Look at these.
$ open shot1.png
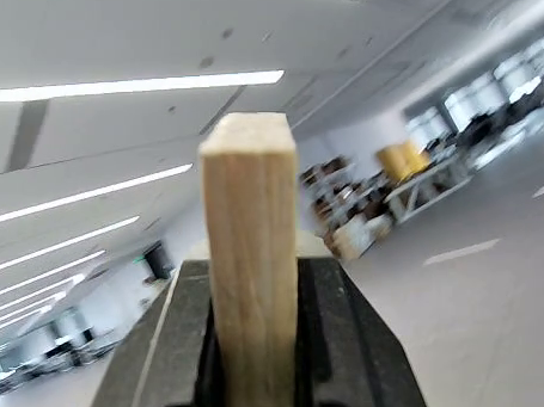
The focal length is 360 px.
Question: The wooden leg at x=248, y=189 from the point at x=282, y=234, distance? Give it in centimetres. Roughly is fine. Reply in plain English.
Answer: About 1 cm apart.

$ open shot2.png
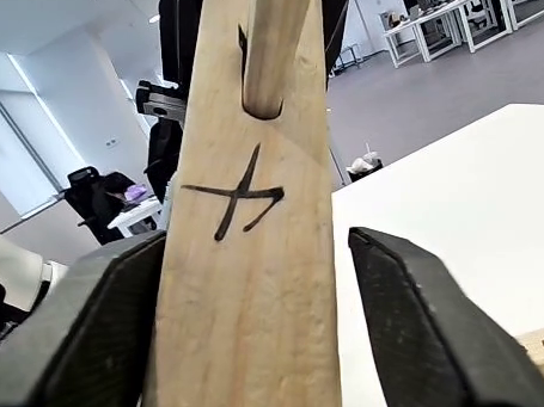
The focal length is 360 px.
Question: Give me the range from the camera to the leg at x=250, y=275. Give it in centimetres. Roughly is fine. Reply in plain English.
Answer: 8 cm or so.

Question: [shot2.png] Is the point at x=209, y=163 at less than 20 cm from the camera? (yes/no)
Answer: Yes

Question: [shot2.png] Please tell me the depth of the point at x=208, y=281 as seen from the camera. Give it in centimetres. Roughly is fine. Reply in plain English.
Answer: 8 cm from the camera.

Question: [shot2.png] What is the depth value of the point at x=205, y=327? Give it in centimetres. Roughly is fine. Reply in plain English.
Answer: Somewhere near 8 cm.

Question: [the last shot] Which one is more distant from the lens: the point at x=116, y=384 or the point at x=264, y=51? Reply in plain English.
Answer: The point at x=264, y=51.

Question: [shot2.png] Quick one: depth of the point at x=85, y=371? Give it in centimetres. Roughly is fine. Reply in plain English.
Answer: The camera is 6 cm from the point at x=85, y=371.

